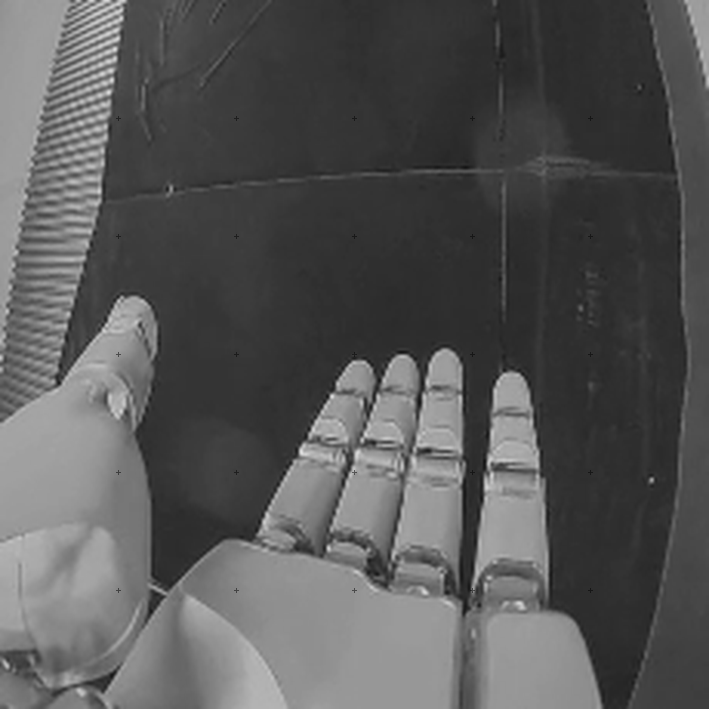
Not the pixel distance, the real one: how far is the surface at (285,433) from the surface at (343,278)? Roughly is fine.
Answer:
252 mm
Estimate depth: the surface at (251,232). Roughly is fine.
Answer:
811 mm
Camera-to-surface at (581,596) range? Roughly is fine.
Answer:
643 mm
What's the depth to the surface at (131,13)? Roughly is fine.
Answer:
966 mm
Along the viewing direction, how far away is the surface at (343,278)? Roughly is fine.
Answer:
761 mm
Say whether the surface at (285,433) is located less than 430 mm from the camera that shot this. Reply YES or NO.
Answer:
NO
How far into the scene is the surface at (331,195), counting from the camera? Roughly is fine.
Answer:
774 mm
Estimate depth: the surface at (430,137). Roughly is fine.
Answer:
728 mm
